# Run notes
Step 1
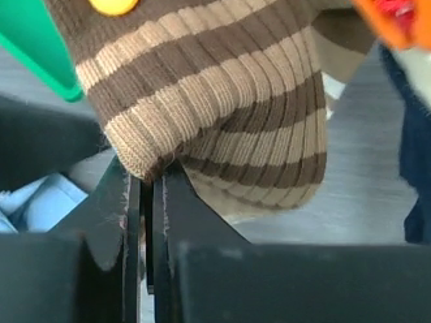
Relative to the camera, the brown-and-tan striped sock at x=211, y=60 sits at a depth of 11.1 centimetres.
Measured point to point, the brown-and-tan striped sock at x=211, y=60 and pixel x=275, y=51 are 1.9 centimetres apart.
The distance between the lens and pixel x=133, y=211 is 10.3 centimetres.
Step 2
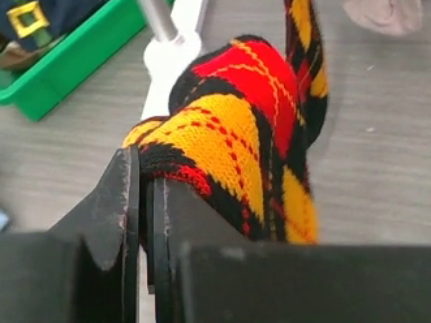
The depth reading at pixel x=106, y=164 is 46.5 centimetres.
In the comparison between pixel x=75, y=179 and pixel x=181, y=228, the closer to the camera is pixel x=181, y=228.
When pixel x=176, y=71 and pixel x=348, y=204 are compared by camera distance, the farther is pixel x=176, y=71.
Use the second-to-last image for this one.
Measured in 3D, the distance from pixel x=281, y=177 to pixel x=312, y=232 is 31.3 centimetres.
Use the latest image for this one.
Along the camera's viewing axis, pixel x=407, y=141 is 40.6 centimetres out.
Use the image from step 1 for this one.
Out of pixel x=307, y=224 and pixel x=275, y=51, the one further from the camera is pixel x=307, y=224.
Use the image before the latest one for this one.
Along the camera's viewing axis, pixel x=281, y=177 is 15.4 centimetres out.
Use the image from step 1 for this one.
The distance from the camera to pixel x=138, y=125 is 10.6 centimetres.
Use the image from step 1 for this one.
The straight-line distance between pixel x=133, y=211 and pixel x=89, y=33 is 3.8 centimetres.
